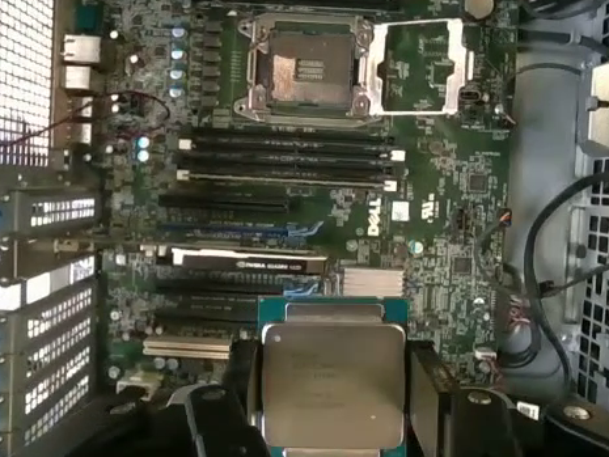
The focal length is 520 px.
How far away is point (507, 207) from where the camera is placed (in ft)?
1.244

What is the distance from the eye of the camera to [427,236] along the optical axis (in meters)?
0.367

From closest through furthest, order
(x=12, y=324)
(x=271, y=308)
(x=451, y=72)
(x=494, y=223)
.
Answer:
1. (x=271, y=308)
2. (x=12, y=324)
3. (x=451, y=72)
4. (x=494, y=223)

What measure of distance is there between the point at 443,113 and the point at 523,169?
93 mm

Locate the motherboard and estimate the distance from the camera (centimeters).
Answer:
(448, 233), 36.8 centimeters

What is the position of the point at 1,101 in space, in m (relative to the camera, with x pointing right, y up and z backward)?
(-0.159, 0.067, -0.264)

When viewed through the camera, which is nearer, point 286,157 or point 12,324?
point 12,324

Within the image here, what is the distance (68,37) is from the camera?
32.0 centimetres

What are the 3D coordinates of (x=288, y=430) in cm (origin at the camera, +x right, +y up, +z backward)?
(-0.5, -6.1, -15.9)

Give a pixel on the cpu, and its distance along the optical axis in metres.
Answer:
(333, 390), 0.158 metres

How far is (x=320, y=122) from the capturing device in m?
0.356

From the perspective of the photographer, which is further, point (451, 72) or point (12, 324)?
point (451, 72)

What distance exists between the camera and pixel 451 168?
36.3 cm

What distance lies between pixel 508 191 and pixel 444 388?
27.3 cm

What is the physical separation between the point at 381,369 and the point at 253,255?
15.1cm

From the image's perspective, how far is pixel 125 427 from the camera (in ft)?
0.324

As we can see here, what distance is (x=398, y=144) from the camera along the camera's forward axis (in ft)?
1.182

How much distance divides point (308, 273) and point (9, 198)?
16.6 cm

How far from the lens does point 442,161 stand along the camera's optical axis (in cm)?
36.3
